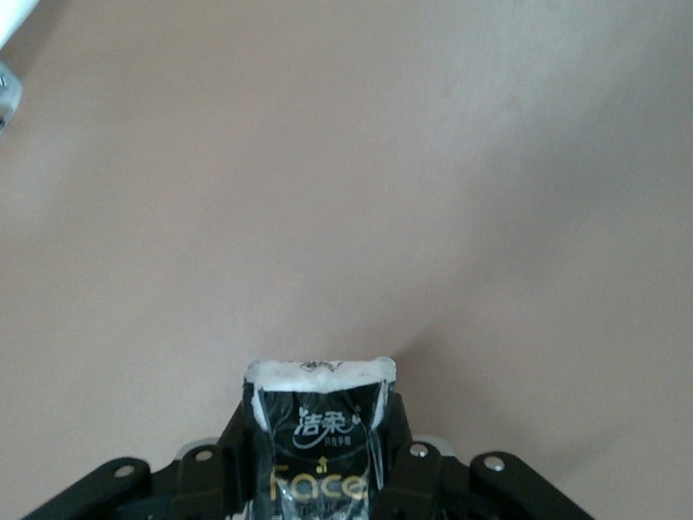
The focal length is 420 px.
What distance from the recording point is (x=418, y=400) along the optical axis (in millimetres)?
339

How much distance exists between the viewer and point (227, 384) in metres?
0.370

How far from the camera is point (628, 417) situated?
12.24 inches

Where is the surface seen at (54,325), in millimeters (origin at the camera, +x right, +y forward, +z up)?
(-281, 396, -61)

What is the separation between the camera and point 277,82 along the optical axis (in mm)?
322

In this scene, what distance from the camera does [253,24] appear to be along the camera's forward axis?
31.9cm

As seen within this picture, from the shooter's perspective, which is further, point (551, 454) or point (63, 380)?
point (63, 380)

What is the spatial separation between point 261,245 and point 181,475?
0.250m

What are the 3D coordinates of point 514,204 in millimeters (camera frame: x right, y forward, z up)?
(120, 303, 42)

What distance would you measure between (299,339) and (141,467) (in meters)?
0.244

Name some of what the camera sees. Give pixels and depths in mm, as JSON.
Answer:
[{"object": "black wrapper", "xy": [321, 433], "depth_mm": 135}]

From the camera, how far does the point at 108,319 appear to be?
1.258ft

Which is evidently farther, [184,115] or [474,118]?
[184,115]

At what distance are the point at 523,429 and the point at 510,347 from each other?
68 millimetres

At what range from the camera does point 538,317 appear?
312 mm

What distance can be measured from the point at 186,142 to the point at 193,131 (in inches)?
0.42

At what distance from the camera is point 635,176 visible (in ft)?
0.937

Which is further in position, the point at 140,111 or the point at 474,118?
the point at 140,111
